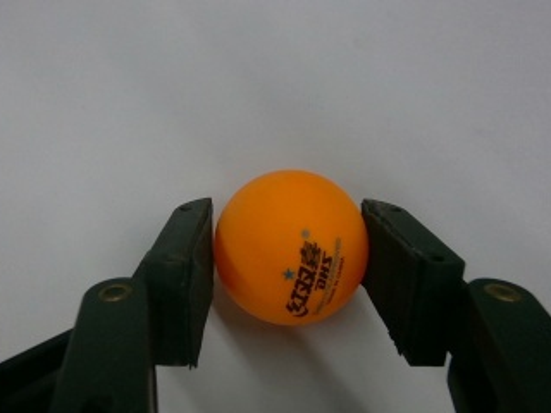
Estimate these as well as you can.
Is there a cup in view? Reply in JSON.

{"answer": "no"}

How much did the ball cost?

I can't tell the ball's price from a photo.

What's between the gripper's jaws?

It's an orange table tennis ball with DHS printed on it.

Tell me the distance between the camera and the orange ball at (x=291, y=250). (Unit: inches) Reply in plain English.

Roughly 2.9 inches.

